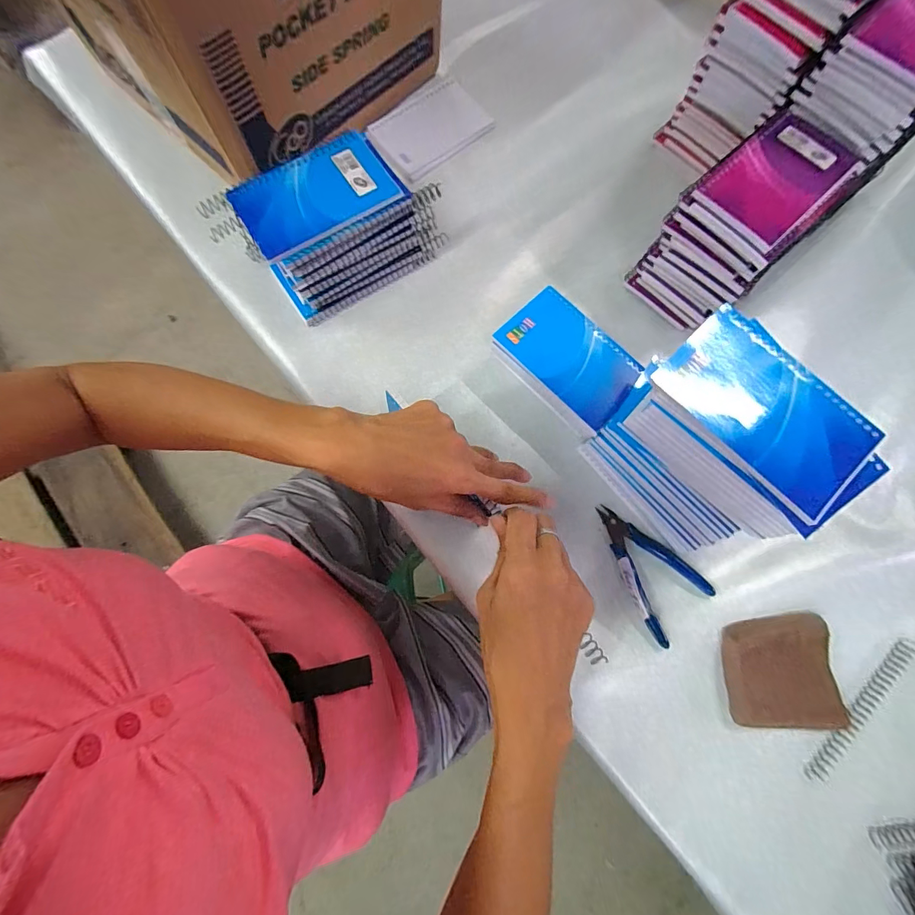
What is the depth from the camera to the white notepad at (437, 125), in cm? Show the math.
Opposite edges: (385, 161), (472, 97)
Real size across the line of sight ~ 12.8 cm
Apparent size = sqrt((472 - 385)**2 + (161 - 97)**2) = 108 px
Focal length ~ 410 px
Depth = focal length * real size / apparent size = 410 * 12.8 / 108 = 48.6 cm
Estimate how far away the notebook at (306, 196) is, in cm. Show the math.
Opposite edges: (244, 228), (383, 160)
Real size across the line of sight ~ 13.5 cm
Apparent size = sqrt((383 - 244)**2 + (228 - 160)**2) = 155 px
Depth = focal length * real size / apparent size = 410 * 13.5 / 155 = 35.7 cm
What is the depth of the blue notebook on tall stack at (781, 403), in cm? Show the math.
Opposite edges: (687, 341), (851, 484)
Real size across the line of sight ~ 14.2 cm
Apparent size = sqrt((851 - 687)**2 + (484 - 341)**2) = 218 px
Depth = focal length * real size / apparent size = 410 * 14.2 / 218 = 26.7 cm
